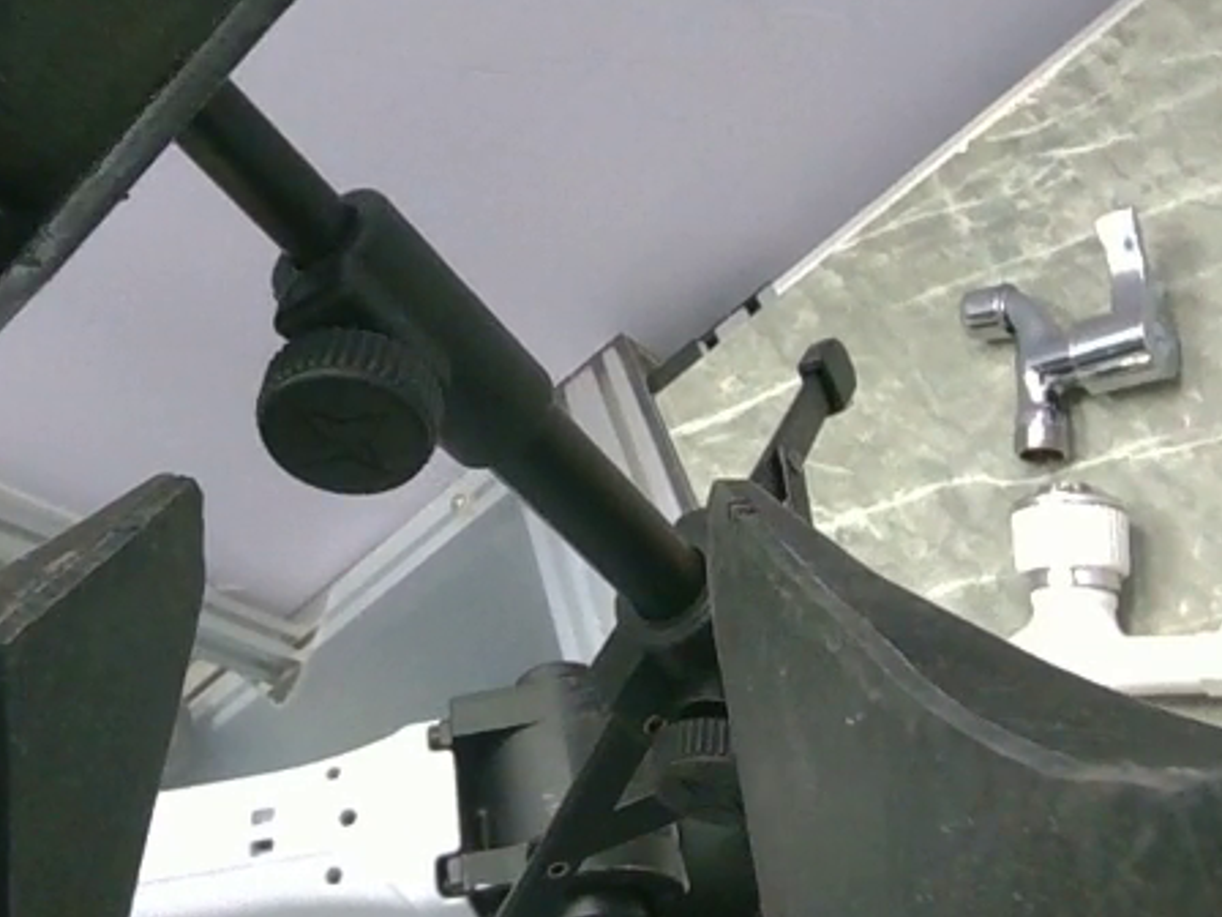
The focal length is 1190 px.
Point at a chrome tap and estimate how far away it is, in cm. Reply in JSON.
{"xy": [1097, 356], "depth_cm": 44.4}
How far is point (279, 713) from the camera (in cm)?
74.4
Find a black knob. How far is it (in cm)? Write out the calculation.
Position in the image: (350, 397)
Edges: (261, 395), (438, 427)
Size in the image = √((438 − 261)² + (427 − 395)²) = 180 px
True size ≈ 2.2 cm
Distance = focal length × true size ÷ size in the image = 1190 × 2.2 ÷ 180 = 14.5 cm
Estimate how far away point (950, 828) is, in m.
0.067
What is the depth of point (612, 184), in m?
0.602
